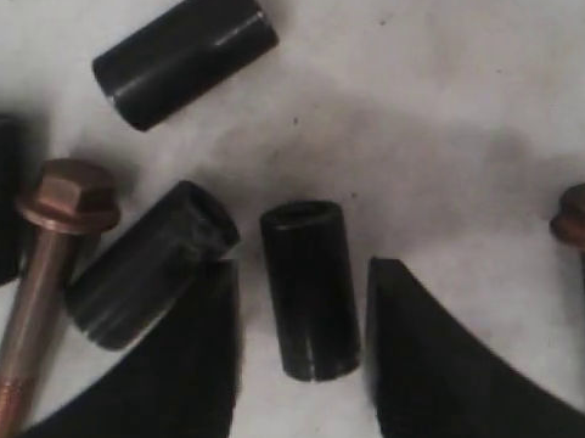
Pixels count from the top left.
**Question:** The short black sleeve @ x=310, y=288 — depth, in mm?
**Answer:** About 121 millimeters

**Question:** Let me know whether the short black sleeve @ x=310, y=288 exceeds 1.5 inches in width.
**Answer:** No

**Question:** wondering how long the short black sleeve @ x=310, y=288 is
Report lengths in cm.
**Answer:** About 3.7 centimeters

